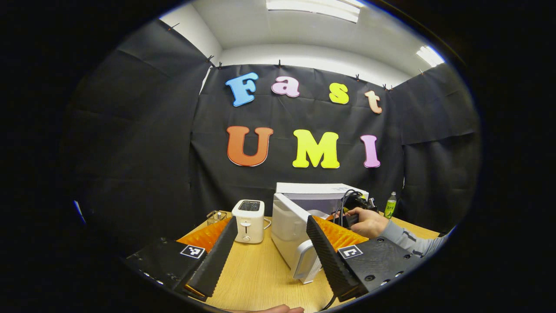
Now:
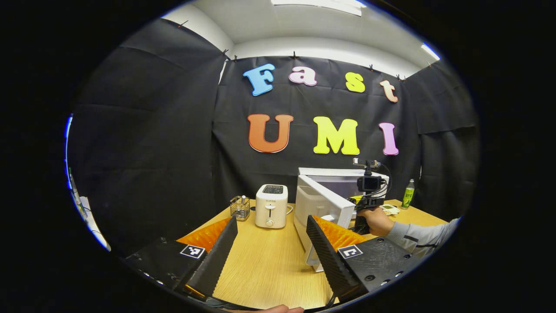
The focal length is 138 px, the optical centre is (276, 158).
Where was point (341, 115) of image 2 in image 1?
[322, 128]
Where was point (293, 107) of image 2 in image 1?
[273, 119]
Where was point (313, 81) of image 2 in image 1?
[296, 93]
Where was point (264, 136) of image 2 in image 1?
[243, 149]
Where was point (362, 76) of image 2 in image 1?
[347, 87]
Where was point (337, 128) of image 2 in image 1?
[317, 142]
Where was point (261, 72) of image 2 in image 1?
[244, 81]
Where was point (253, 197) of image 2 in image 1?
[230, 212]
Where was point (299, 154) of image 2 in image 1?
[277, 167]
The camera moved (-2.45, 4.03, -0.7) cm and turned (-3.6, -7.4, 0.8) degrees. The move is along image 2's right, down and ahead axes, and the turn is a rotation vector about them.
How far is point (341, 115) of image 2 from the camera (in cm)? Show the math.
Same point in image 1: (322, 128)
Lens distortion: too large to triangulate
Depth by eye: about 87.0 cm
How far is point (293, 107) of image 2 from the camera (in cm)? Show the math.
Same point in image 1: (273, 119)
Lens distortion: too large to triangulate
Depth by eye: about 88.9 cm
